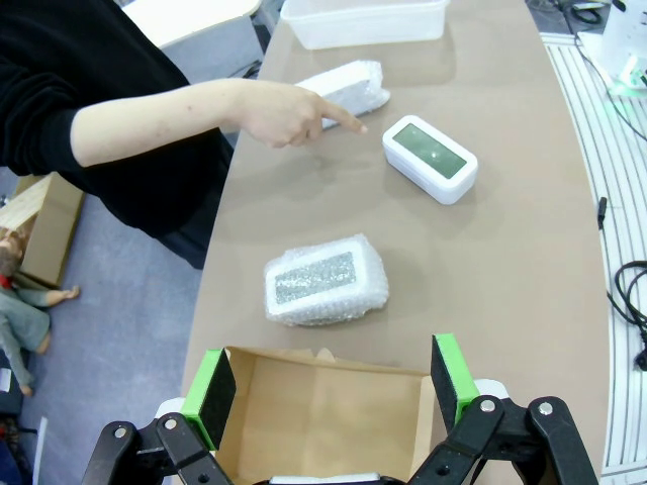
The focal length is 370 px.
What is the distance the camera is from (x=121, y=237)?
6.599 ft

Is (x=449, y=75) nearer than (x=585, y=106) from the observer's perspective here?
Yes

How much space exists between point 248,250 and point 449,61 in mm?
496

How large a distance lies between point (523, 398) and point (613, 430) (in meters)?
0.26

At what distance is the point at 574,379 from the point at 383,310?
0.27m

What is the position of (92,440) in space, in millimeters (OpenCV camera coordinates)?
(-1327, 1080, 1567)

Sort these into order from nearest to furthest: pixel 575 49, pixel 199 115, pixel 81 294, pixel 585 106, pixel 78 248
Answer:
pixel 199 115 < pixel 585 106 < pixel 575 49 < pixel 81 294 < pixel 78 248

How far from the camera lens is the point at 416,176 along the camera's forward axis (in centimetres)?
49.9

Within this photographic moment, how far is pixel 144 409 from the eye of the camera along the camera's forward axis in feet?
5.08

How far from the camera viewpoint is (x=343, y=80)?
53.3 centimetres

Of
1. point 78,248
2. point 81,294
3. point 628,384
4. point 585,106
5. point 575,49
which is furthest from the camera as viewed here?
point 78,248

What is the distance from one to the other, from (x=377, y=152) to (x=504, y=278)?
272 millimetres

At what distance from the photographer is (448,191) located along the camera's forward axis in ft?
1.51

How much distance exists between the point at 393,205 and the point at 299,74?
36.3cm

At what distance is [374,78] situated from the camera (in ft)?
1.73

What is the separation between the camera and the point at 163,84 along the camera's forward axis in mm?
592

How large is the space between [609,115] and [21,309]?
2.92 m

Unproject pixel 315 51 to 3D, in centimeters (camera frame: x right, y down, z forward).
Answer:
(-2.5, -41.6, 69.7)

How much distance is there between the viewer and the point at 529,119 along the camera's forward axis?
510 millimetres

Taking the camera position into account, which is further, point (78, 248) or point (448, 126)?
point (78, 248)

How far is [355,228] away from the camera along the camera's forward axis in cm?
52.3

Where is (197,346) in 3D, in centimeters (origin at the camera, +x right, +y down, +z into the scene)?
(-19.8, 14.8, 52.3)

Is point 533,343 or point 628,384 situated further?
point 628,384
